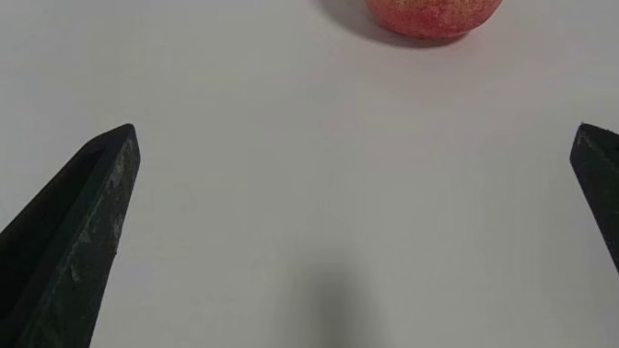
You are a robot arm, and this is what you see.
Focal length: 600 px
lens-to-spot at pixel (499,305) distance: 200mm
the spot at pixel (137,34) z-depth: 293mm
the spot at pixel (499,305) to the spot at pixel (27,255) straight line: 158mm
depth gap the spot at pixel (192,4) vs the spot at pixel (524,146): 61mm
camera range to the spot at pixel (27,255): 85mm
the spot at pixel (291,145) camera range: 247mm
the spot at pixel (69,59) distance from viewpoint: 276mm
